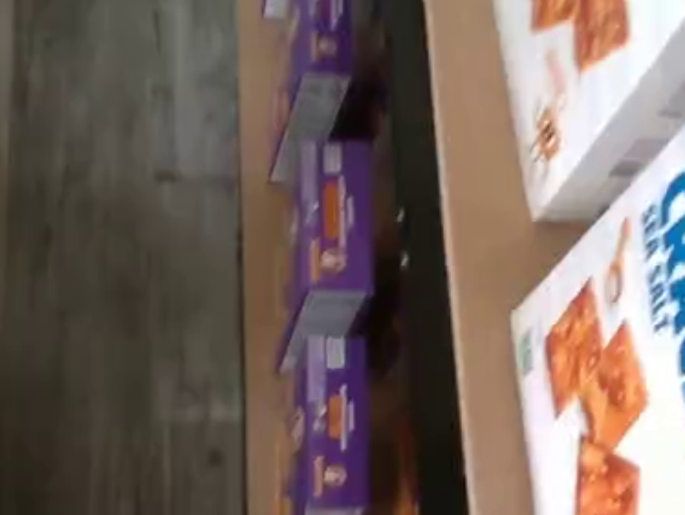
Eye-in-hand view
Quick one: depth of the spot at pixel (30,200) (mm)?
1165 millimetres
Quick one: depth of the spot at pixel (74,431) (mm)?
1067 millimetres
Quick one: depth of the spot at pixel (15,449) (mm)?
1051 millimetres
Quick one: depth of the spot at pixel (581,284) (mm)?
325 millimetres
